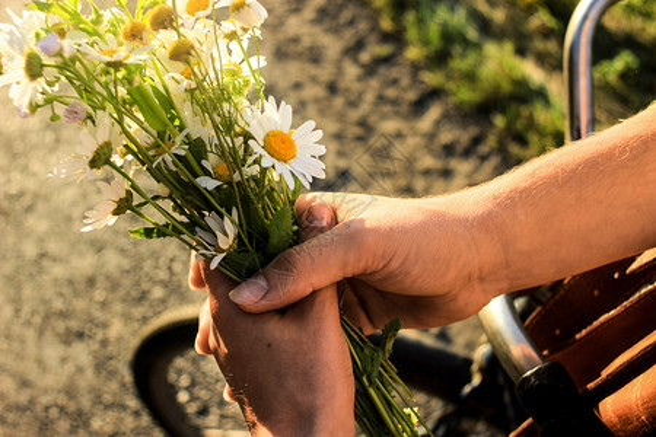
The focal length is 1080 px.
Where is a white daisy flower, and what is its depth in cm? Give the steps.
Location: (286, 143)
Edges: (251, 108), (319, 178)
Size in the image = √((319 - 251)² + (178 - 108)²) = 98 px
True size ≈ 4.8 cm
Depth = focal length × true size / size in the image = 1080 × 4.8 / 98 = 52.9 cm
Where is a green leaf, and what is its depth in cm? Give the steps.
Location: (280, 230)
Edges: (274, 252), (286, 206)
Size in the image = √((286 - 274)² + (252 - 206)²) = 48 px
True size ≈ 2.5 cm
Depth = focal length × true size / size in the image = 1080 × 2.5 / 48 = 56.2 cm
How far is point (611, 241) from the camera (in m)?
0.600
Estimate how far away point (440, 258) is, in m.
0.593
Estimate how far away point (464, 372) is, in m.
0.785
